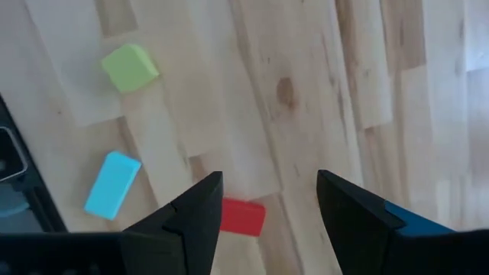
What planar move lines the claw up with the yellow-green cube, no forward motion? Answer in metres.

left by 0.107 m; up by 0.039 m

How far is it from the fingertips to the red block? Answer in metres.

about 0.161 m

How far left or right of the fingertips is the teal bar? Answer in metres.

left by 0.141 m

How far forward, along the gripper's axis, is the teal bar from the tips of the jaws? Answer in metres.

about 0.108 m

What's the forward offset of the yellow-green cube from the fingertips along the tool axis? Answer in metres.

about 0.111 m

